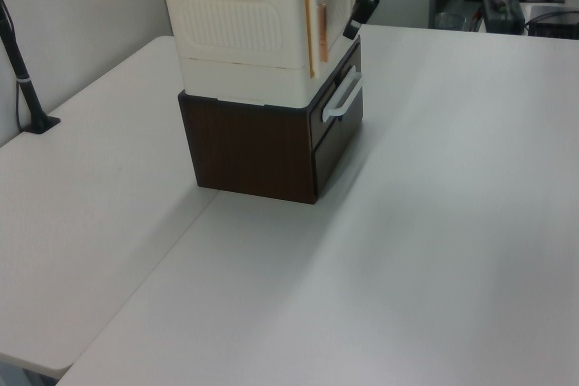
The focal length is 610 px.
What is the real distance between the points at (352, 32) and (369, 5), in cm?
7.9
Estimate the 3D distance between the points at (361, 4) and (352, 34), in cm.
7.6
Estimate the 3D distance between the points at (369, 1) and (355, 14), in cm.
4.3
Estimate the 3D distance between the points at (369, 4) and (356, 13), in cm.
3.5
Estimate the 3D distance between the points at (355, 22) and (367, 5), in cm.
6.3
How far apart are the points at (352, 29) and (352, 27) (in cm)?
0.4
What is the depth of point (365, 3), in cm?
96.9
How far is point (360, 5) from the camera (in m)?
0.977
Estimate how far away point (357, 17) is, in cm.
100.8
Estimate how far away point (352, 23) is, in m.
1.030
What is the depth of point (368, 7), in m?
0.980
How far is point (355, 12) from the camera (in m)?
0.996
